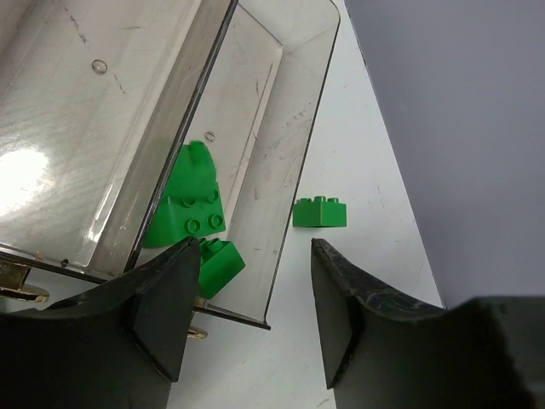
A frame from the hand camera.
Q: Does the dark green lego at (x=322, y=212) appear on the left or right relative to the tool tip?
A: right
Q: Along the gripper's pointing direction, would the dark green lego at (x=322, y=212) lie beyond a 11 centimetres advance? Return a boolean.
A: false
